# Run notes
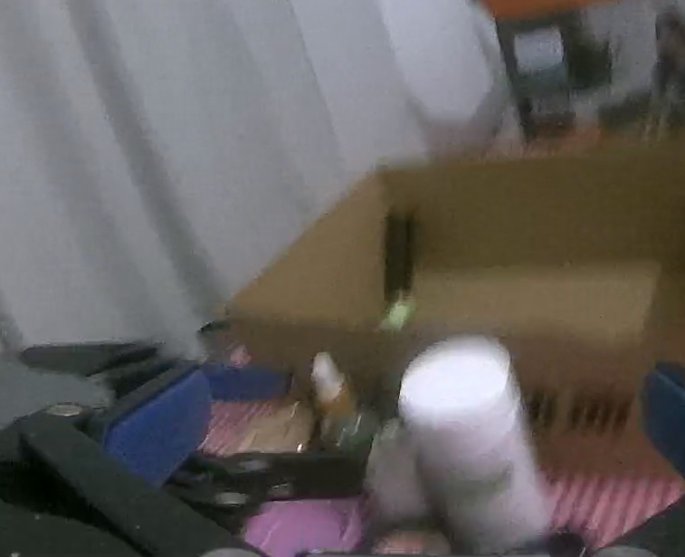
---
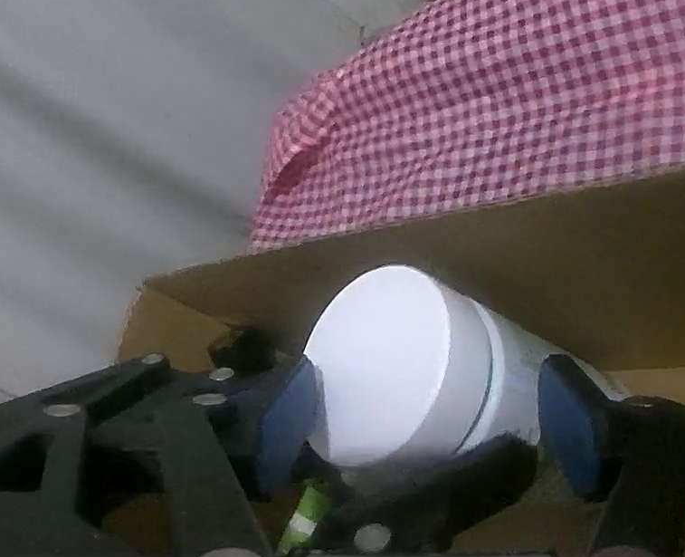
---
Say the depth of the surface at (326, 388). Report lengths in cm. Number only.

15

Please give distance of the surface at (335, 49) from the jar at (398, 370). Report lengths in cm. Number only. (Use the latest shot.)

129

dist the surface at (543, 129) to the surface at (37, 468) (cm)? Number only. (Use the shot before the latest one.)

133

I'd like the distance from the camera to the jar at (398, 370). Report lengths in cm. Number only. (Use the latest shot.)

14

